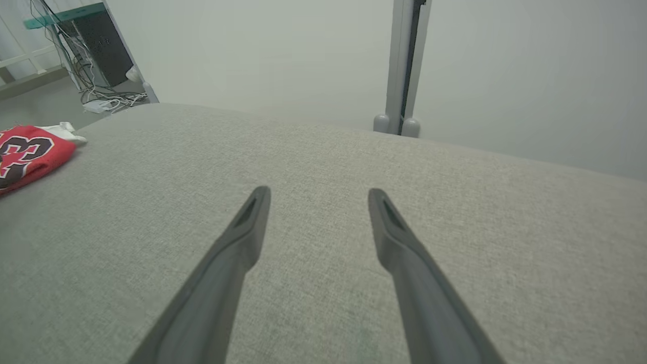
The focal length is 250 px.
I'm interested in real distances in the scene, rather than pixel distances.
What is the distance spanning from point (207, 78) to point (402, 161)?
2.555 ft

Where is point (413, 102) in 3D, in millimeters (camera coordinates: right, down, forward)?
(200, -178, 556)

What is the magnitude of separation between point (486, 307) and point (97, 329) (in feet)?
0.81

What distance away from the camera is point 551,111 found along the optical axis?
1.441 feet

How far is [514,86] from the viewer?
445 mm

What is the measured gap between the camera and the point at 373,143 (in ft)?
1.01

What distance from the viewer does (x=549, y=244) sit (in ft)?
0.57

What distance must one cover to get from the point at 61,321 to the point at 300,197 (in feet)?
0.64

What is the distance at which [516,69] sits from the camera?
0.43 m

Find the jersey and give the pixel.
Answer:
(22, 154)

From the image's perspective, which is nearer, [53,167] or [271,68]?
[53,167]

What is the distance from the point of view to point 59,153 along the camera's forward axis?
0.31 metres

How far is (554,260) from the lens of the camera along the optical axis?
0.16 meters

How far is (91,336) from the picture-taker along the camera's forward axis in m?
0.15

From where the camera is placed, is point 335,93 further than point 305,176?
Yes

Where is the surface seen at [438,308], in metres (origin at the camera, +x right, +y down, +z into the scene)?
(0.029, 0.032, 0.062)

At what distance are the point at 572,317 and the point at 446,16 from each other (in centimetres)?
47.9

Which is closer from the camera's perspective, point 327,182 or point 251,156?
point 327,182
